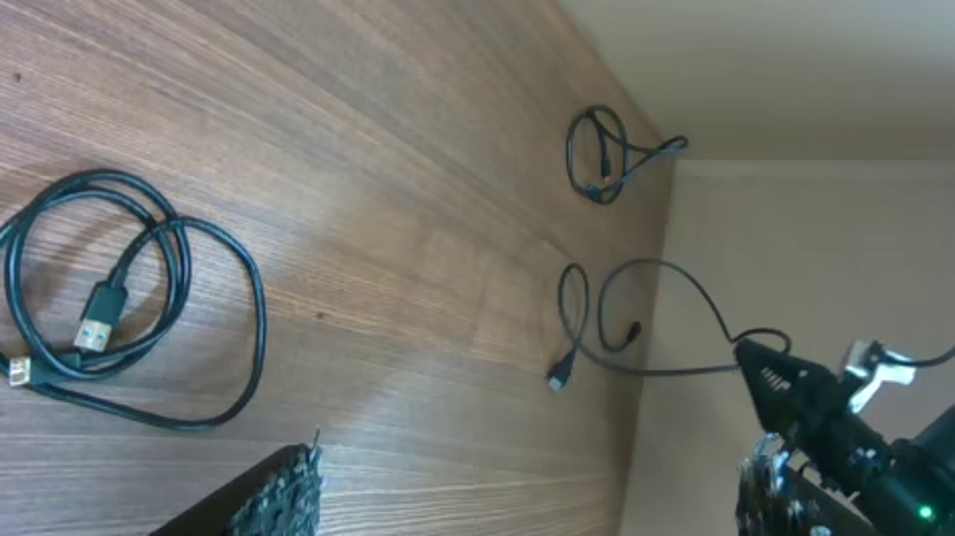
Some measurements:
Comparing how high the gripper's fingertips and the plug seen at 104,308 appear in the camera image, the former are lower.
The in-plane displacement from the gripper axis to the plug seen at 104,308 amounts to 8.1 inches to the left and 3.5 inches down.
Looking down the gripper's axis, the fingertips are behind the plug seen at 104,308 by 7.7 inches.
